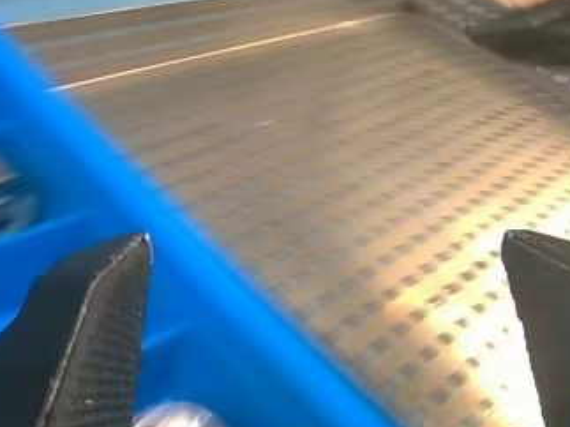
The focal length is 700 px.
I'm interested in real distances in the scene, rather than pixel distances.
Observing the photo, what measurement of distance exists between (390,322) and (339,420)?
11.4 centimetres

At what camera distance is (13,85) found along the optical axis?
23.6cm

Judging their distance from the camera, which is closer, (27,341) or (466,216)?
(27,341)

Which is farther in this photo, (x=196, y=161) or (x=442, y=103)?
(x=442, y=103)

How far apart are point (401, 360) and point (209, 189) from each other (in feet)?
0.38

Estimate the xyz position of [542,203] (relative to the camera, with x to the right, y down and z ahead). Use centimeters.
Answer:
(14.3, -0.6, 39.0)

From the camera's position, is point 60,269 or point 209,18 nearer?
point 60,269

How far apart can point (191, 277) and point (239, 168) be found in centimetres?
14.5

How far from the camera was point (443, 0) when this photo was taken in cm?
59.2

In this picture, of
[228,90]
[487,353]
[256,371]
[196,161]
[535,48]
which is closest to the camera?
[256,371]

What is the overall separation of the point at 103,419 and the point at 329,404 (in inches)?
3.93

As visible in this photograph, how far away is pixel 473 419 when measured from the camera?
246mm

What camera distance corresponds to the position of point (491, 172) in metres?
0.40

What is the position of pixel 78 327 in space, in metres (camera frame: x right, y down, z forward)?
(-0.022, 0.012, 0.073)

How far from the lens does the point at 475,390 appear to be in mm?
260

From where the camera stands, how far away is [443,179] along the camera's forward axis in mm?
377

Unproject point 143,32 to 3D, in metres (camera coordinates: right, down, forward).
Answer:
(-0.082, -0.105, 0.396)

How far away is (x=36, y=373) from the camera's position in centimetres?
6.7

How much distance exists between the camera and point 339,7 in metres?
0.53

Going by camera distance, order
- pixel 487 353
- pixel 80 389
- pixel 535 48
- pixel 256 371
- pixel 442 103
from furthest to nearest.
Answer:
pixel 442 103
pixel 487 353
pixel 535 48
pixel 256 371
pixel 80 389

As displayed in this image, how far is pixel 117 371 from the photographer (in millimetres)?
86

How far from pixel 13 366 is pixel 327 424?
0.11m

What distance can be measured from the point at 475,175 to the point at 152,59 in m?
0.19
